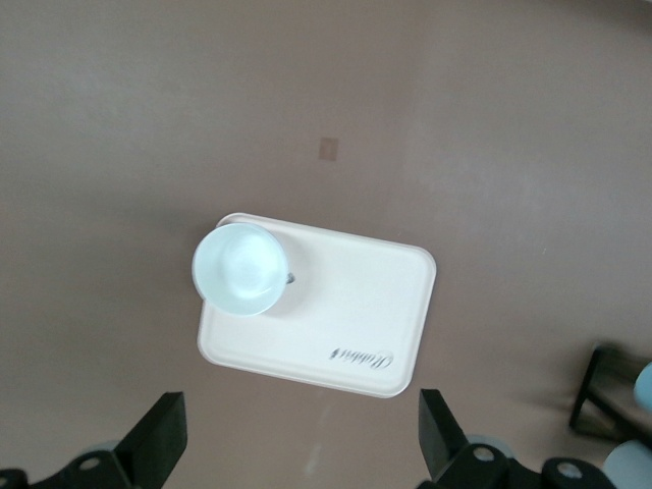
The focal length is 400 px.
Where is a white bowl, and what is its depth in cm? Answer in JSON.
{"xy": [238, 260], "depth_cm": 53.3}
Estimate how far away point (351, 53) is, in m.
0.509
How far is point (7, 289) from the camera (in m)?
0.567
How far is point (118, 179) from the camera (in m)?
0.541
